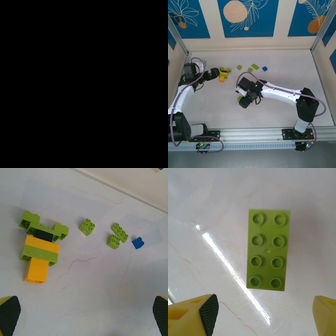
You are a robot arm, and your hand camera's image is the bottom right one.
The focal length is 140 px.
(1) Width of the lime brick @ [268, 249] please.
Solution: 3.1 centimeters.
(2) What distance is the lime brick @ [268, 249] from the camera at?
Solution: 10.6 centimeters.
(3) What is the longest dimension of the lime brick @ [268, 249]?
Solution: 6.2 centimeters.
